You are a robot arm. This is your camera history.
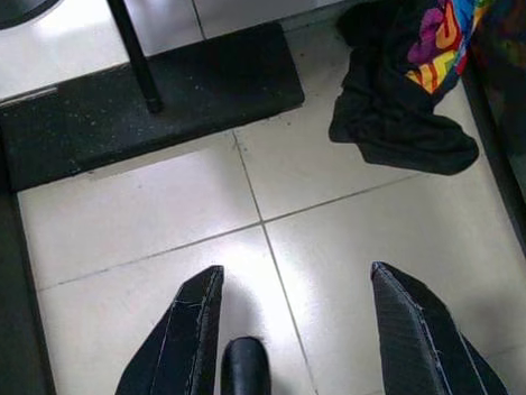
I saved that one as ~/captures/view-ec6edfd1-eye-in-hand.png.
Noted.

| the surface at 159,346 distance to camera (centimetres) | 8.0 |
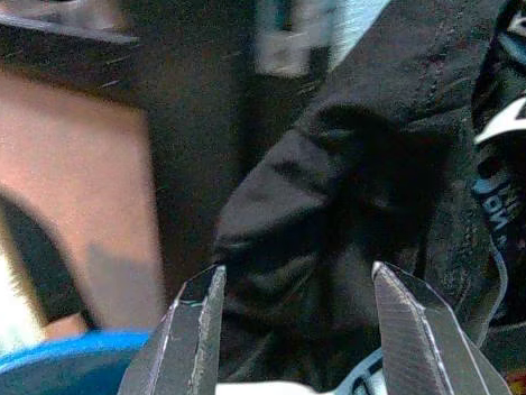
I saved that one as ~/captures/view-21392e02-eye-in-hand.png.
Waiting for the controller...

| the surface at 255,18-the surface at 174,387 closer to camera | surface at 174,387 |
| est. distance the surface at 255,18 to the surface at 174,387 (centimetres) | 22.1 |
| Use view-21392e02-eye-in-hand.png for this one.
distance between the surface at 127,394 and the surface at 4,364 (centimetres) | 28.9 |
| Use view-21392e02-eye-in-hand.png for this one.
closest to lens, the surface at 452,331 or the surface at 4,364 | surface at 452,331 |
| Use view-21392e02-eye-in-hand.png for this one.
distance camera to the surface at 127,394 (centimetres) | 7.0 |
